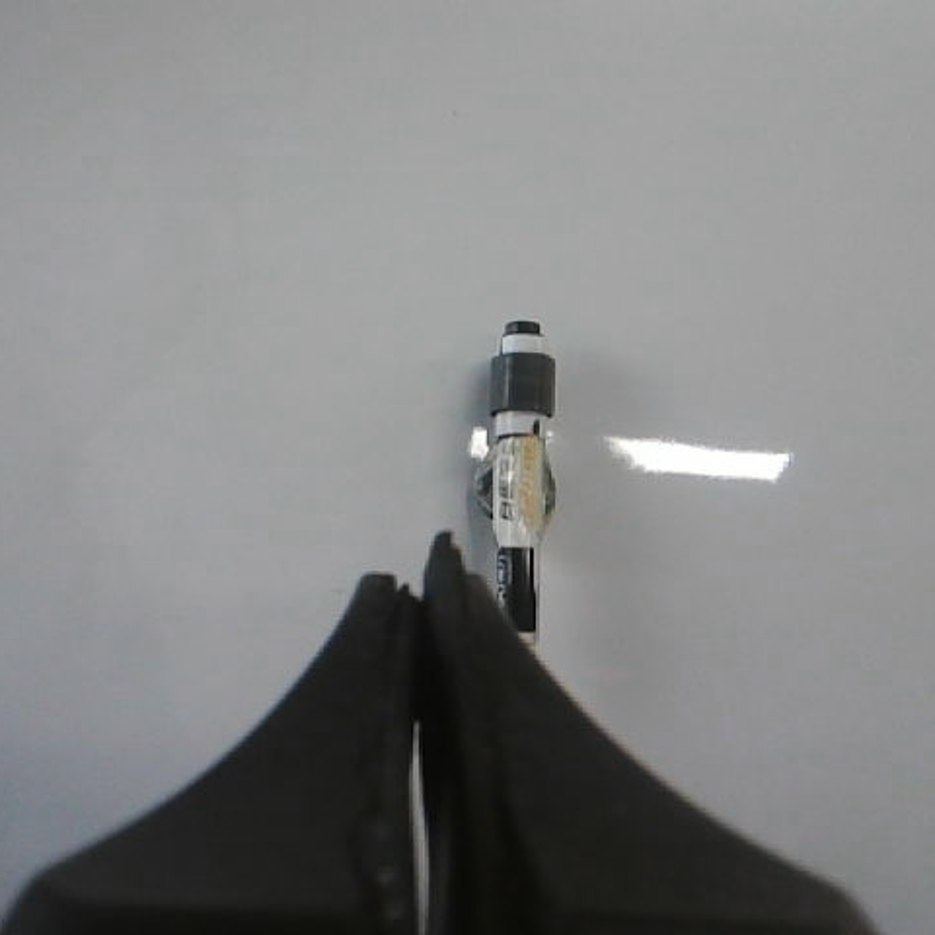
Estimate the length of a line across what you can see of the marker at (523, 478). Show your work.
Real size ≈ 2.8 cm
Edge pixels: (476, 478), (554, 478)
Size in pixels = 554 − 476 = 78 px
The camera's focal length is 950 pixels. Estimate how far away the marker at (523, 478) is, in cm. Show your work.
Distance = focal length × real size / size in pixels = 950 × 2.8 / 78 = 34.1 cm
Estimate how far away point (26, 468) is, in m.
0.354
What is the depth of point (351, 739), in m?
0.081
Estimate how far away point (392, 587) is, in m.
0.122
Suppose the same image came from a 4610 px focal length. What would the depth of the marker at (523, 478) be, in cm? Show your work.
Distance = focal length × real size / size in pixels = 4610 × 2.8 / 78 = 165.5 cm
